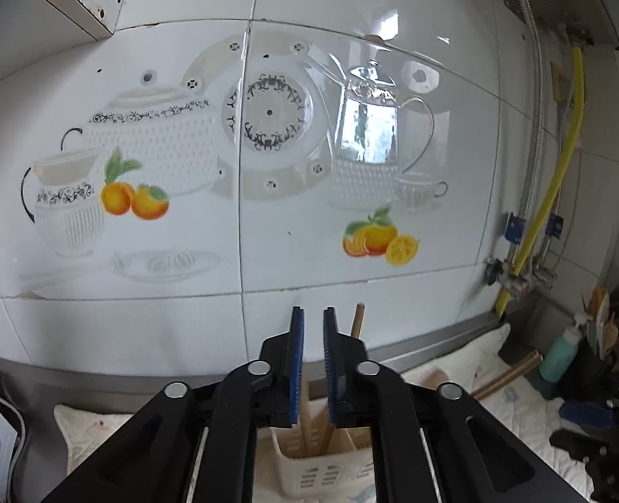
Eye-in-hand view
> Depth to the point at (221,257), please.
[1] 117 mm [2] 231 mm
2
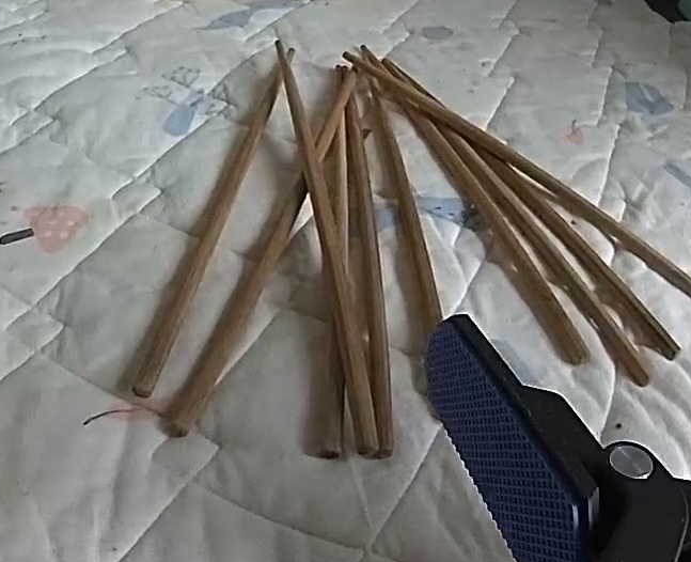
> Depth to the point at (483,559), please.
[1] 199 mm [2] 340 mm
1
